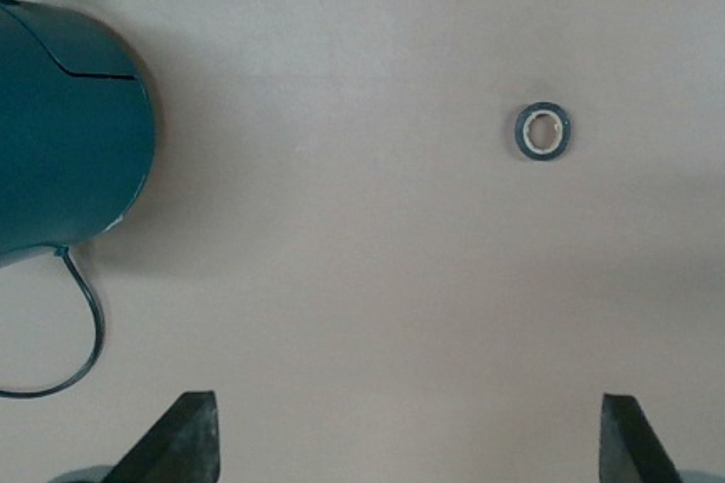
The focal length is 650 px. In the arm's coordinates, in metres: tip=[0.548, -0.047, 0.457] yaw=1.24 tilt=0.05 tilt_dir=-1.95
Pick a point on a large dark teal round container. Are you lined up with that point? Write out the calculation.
Large dark teal round container: at (9, 160)
Where the gripper would land: (462, 215)
Error right in the image ≈ -0.295 m
Error up in the image ≈ 0.066 m
Image right, in the arm's axes = (cos(yaw), sin(yaw)) = (cos(1.24), sin(1.24)) = (0.325, 0.946)
Image up, in the arm's axes = (-sin(yaw), cos(yaw)) = (-0.946, 0.325)
Move = error right × image right + error up × image up = -0.295 × (0.325, 0.946) + 0.066 × (-0.946, 0.325) = (-0.158, -0.258) m
Goal = tip + move = (0.548, -0.047) + (-0.158, -0.258) = (0.390, -0.305) m
Distance to move = √((-0.158)² + (-0.258)²) = 0.303 m
Lined up (within 0.02 m)? 0.303 ≥ 0.02, so no
